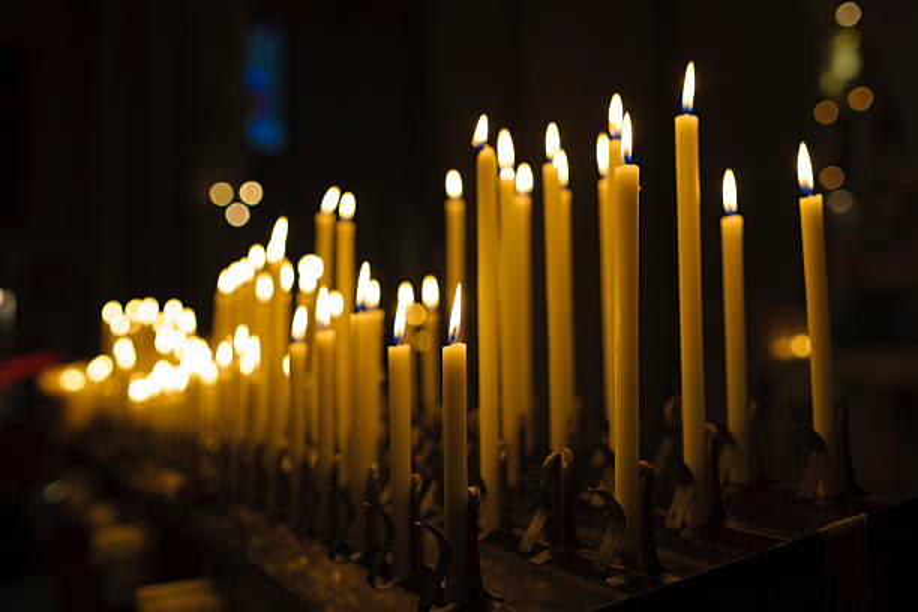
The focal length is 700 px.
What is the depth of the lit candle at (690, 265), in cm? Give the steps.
Edge pixels: (684, 73), (696, 524)
True size ≈ 36.6 cm
Apparent size = √((696 - 684)² + (524 - 73)²) = 451 px
Depth = focal length × true size / apparent size = 700 × 36.6 / 451 = 56.8 cm
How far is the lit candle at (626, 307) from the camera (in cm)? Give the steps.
Edge pixels: (626, 116), (626, 547)
True size ≈ 31.7 cm
Apparent size = 547 - 116 = 431 px
Depth = focal length × true size / apparent size = 700 × 31.7 / 431 = 51.5 cm
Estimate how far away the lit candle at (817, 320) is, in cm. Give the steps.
Edge pixels: (808, 148), (812, 498)
True size ≈ 30.2 cm
Apparent size = √((812 - 808)² + (498 - 148)²) = 350 px
Depth = focal length × true size / apparent size = 700 × 30.2 / 350 = 60.4 cm
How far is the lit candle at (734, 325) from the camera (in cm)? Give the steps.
Edge pixels: (730, 169), (740, 484)
True size ≈ 29.6 cm
Apparent size = √((740 - 730)² + (484 - 169)²) = 315 px
Depth = focal length × true size / apparent size = 700 × 29.6 / 315 = 65.8 cm
